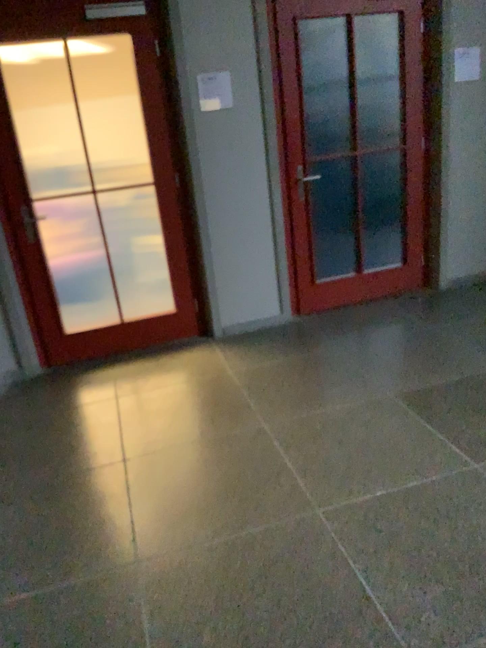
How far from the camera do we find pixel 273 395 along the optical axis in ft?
9.82

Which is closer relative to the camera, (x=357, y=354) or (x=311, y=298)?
(x=357, y=354)

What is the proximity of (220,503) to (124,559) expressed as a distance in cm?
42

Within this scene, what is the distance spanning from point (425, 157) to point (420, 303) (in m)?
1.08

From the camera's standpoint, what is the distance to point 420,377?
9.78 feet

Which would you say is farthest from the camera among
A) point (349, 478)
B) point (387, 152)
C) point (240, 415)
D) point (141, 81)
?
point (387, 152)

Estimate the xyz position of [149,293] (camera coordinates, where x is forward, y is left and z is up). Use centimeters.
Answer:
(374, 63, 16)

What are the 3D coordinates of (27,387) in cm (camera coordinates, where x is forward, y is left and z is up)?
(345, 135, -45)

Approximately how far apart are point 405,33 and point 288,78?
90 cm

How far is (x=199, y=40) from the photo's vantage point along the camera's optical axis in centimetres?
330

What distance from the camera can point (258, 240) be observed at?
3779 millimetres

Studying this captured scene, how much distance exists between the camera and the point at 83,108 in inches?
131

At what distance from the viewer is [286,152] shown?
3717 millimetres

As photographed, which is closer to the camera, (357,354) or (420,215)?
(357,354)

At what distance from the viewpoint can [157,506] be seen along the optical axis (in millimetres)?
2201

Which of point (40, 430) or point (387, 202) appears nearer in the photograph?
point (40, 430)

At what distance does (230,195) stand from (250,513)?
2204 mm

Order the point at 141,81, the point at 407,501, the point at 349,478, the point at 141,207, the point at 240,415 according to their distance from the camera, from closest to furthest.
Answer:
the point at 407,501, the point at 349,478, the point at 240,415, the point at 141,81, the point at 141,207

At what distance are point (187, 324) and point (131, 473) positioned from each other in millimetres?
1585

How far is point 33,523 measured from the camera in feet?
7.17

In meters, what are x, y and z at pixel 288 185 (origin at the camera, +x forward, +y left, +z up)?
(3.78, -0.32, 0.92)

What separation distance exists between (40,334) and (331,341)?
192 centimetres

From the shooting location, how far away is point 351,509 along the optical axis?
2053 millimetres
